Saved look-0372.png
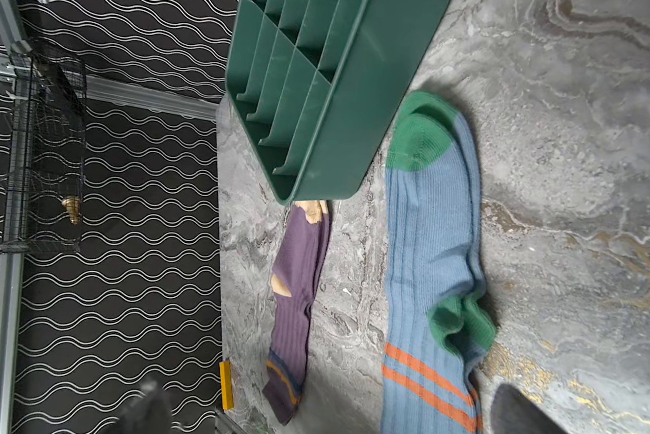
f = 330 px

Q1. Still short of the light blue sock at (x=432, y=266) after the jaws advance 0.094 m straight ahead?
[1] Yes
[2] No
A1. 1

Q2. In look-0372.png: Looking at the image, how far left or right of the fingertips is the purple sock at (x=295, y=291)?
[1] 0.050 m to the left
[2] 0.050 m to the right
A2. 1

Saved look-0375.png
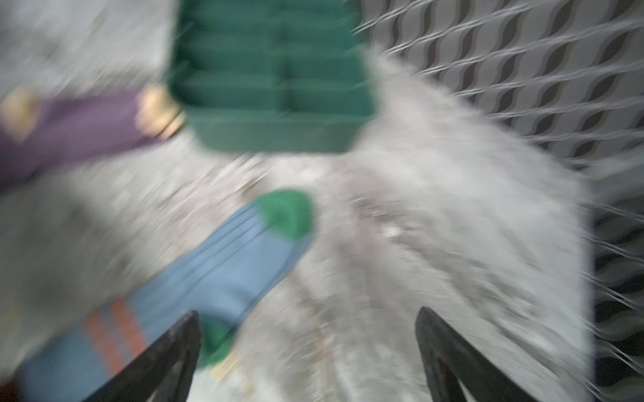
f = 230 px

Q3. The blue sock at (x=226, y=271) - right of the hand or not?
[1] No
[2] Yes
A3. 1

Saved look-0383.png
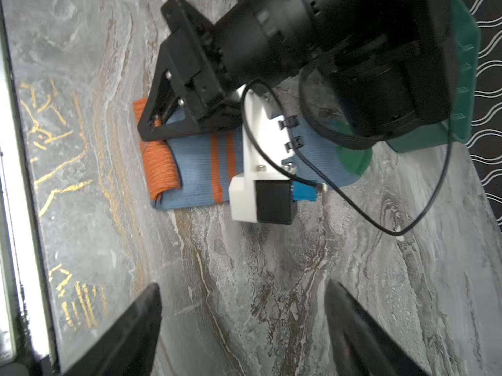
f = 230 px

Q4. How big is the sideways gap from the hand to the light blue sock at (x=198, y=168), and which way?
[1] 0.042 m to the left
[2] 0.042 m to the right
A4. 1

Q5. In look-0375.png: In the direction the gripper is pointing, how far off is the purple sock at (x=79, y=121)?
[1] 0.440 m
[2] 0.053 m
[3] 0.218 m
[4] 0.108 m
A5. 3

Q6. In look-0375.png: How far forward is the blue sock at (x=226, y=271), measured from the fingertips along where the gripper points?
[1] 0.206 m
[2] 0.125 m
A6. 2

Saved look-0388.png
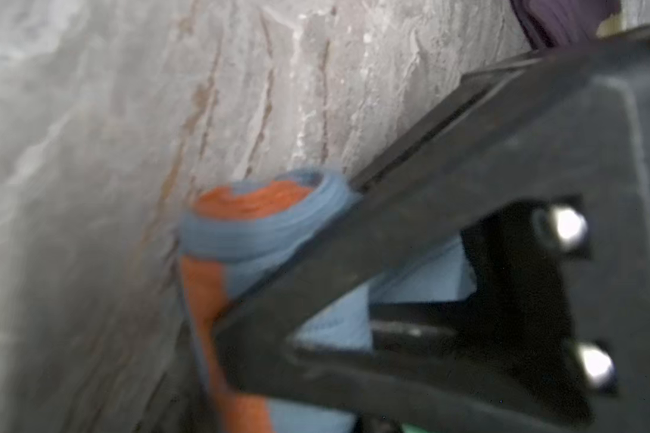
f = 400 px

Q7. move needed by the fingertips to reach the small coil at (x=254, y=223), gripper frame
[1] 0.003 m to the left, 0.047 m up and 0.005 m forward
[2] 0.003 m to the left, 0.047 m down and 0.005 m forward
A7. 1

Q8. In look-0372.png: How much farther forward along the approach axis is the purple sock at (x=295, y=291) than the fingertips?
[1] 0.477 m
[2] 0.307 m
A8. 2

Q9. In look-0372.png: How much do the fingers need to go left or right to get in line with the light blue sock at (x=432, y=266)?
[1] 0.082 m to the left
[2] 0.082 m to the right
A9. 2

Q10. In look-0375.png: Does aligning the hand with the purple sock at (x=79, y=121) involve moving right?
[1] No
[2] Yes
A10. 1

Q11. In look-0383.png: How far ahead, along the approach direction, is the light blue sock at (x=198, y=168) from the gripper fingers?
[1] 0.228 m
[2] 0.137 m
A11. 2

